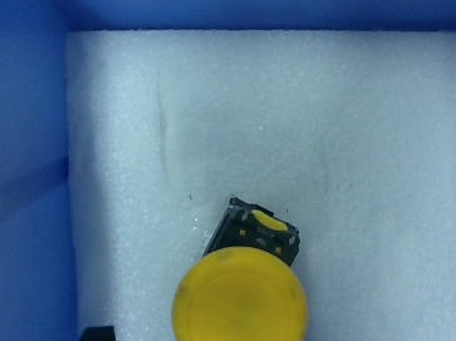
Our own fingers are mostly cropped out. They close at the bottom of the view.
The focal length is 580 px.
Looking through the camera, the yellow button located at x=239, y=314 is about sixteen centimetres away.
In the photo, the yellow button located at x=239, y=314 is found to the left of the gripper.
